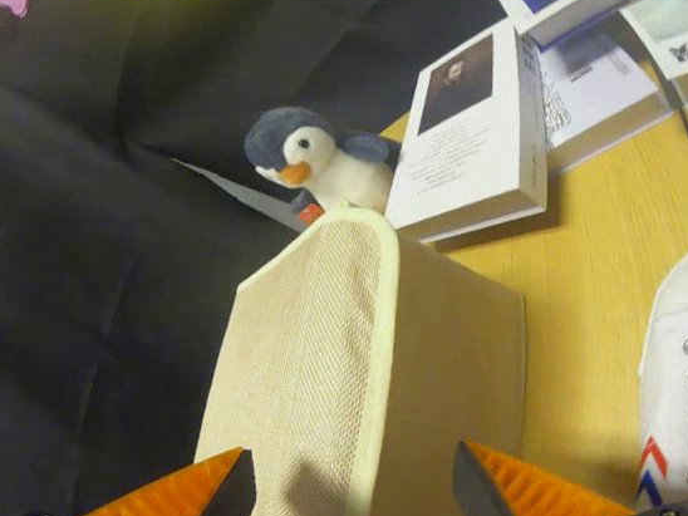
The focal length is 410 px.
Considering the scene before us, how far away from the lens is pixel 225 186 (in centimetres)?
107.2

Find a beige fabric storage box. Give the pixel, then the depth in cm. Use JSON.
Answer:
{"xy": [440, 372], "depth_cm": 19.3}

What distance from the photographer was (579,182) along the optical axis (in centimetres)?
29.4

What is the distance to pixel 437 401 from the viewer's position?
18.6cm

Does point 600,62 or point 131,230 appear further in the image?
point 131,230

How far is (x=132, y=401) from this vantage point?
32.42 inches

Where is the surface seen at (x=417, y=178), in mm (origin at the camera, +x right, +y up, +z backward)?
(68, 86, -377)

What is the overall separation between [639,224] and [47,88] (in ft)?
4.160

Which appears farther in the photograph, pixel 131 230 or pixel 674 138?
pixel 131 230

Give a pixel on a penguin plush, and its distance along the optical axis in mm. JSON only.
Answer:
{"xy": [317, 160], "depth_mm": 438}

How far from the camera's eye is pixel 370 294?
0.194 m

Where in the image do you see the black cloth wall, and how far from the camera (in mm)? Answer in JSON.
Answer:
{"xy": [14, 298], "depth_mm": 748}

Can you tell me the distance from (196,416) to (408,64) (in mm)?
964

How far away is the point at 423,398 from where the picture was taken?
179mm

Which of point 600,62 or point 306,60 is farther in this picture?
point 306,60

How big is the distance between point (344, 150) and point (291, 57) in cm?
36.2

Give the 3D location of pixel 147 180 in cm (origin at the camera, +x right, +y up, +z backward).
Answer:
(-50.9, 23.9, -97.1)

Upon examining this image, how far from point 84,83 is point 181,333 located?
30.15 inches

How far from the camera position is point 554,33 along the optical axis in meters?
0.261

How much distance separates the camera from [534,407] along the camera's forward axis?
242mm
